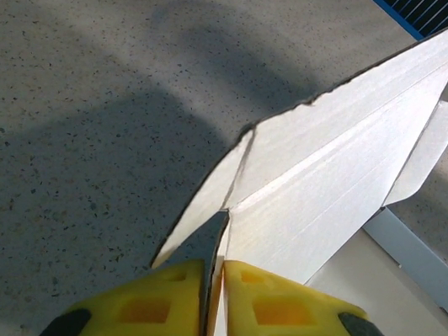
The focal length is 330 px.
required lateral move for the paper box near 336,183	right
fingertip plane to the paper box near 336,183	59 mm
